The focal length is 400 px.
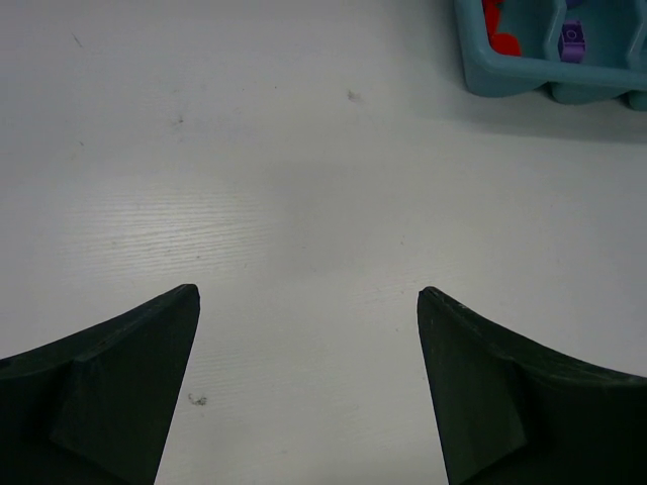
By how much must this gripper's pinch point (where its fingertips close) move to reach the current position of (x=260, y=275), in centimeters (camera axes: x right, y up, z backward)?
(-5.1, -0.9, -23.1)

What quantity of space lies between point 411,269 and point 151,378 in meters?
0.34

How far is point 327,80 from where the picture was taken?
45.0cm

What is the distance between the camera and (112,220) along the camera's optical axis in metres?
0.36

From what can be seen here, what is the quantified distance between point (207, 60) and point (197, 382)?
0.33 m

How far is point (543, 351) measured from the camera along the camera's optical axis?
8.6 centimetres

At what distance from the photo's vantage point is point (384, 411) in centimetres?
37.4

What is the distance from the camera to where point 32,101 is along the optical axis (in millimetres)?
376

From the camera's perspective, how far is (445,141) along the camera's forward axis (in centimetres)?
46.3

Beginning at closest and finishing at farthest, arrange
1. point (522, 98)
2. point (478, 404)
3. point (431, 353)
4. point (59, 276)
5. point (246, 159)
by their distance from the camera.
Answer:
point (478, 404), point (431, 353), point (59, 276), point (246, 159), point (522, 98)

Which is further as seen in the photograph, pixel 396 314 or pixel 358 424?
pixel 396 314

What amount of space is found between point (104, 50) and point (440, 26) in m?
0.40

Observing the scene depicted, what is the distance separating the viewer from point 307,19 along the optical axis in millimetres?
466

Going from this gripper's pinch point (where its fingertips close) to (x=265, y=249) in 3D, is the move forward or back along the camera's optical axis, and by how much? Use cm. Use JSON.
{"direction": "forward", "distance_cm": 23.9}

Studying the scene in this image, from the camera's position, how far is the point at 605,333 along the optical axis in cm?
44.4

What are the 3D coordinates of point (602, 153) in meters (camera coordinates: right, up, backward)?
(0.369, 0.125, -0.510)

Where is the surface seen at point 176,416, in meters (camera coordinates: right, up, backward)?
(-0.123, -0.144, -0.337)

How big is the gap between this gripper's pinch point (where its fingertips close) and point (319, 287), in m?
0.24

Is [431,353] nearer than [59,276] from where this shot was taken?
Yes

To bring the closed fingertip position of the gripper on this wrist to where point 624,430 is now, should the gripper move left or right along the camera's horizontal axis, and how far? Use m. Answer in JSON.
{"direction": "right", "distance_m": 0.046}

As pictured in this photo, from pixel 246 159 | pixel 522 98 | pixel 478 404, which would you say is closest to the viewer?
pixel 478 404

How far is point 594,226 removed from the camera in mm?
478

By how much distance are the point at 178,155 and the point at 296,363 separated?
235 millimetres

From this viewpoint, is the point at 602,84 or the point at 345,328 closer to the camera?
the point at 345,328

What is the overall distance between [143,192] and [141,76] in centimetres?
12.9

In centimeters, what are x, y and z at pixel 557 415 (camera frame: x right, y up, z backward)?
(3.7, -2.6, -6.1)

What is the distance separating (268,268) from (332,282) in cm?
6.4
